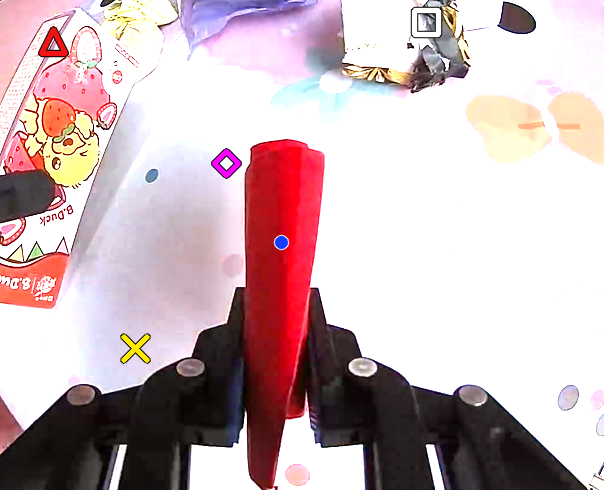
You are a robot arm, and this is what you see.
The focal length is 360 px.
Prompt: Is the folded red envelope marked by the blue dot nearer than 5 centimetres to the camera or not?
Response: no

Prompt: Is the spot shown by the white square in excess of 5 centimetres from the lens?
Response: yes

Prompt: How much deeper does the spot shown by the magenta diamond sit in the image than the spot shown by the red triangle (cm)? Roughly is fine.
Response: around 8 centimetres

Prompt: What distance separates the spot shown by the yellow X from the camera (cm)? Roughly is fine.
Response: around 18 centimetres

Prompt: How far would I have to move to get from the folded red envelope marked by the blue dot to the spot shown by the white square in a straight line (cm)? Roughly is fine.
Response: around 13 centimetres

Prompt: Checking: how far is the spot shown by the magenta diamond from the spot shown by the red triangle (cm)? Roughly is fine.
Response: around 12 centimetres

